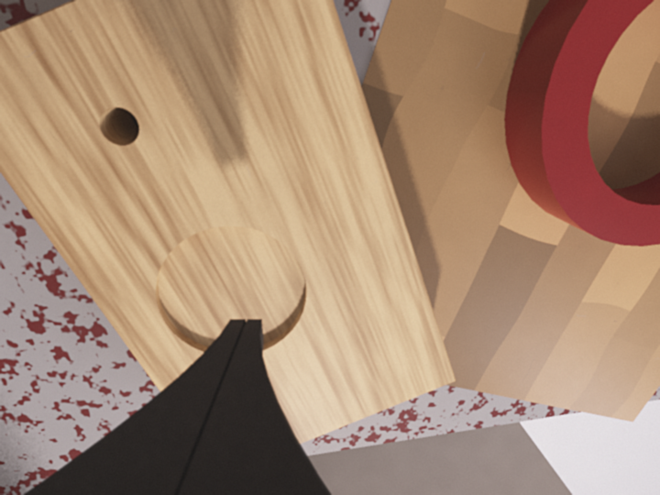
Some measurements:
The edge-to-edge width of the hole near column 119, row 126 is 1.0 cm.
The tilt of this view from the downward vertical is 24°.
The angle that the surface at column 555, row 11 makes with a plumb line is 0°.
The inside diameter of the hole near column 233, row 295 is 4.9 cm.
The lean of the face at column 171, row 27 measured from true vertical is 90°.
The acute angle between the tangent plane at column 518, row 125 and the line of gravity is 0°.
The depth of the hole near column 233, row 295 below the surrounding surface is 0.4 cm.
